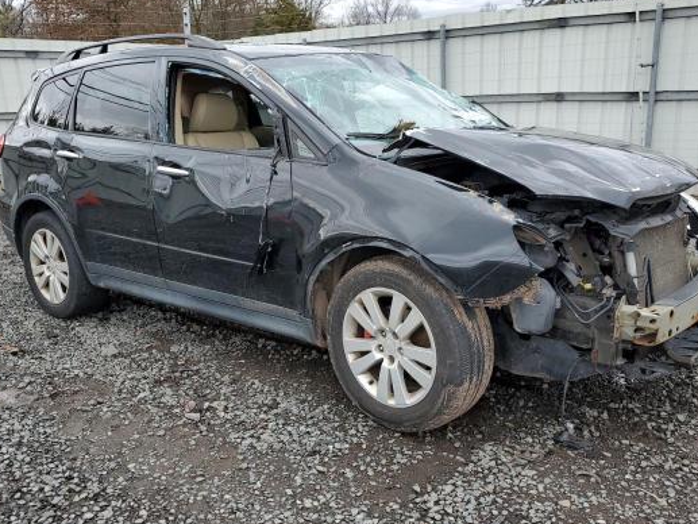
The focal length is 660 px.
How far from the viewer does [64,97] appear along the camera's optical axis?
4.57m

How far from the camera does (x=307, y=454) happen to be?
2.95 meters

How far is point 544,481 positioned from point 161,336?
2.72 m

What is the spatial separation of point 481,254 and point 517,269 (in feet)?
0.51

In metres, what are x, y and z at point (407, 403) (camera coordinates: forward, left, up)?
(2.98, -0.26, -0.64)

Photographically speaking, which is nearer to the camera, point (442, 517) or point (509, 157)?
point (442, 517)

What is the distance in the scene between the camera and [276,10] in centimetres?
2914

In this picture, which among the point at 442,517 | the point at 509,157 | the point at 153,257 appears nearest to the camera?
the point at 442,517

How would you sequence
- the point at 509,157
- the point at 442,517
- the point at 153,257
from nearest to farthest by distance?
the point at 442,517 → the point at 509,157 → the point at 153,257

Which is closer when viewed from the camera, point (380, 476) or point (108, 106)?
point (380, 476)

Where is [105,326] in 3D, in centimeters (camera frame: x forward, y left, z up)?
(467, 172, -45)

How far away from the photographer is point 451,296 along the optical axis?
2.82 m

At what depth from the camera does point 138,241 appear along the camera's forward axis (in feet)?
13.2

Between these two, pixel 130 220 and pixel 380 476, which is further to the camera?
pixel 130 220

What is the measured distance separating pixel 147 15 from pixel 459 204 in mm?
26436

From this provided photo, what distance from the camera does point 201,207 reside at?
359 cm

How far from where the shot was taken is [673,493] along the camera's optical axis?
2.60m

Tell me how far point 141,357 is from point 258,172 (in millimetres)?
1532

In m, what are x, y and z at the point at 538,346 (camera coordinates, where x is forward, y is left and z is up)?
(2.90, -0.83, -0.37)

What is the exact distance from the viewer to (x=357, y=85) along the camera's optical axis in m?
3.80

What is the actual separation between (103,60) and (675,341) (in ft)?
12.5

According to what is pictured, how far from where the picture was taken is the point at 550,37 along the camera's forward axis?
9.61 m

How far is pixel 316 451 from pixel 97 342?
2.11 m
